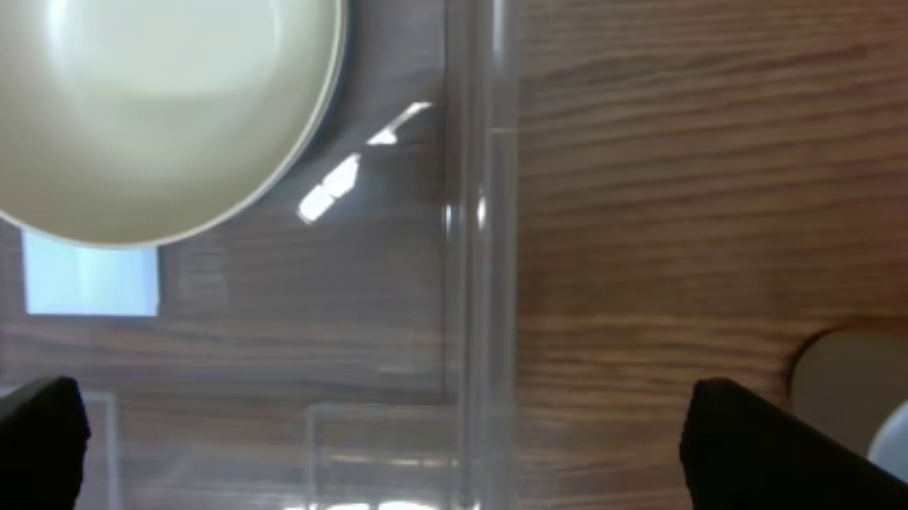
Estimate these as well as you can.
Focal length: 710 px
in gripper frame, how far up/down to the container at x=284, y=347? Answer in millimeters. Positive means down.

157

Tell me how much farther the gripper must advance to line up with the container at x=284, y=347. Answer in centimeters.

20.7

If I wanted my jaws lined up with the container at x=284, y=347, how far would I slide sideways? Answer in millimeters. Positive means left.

45

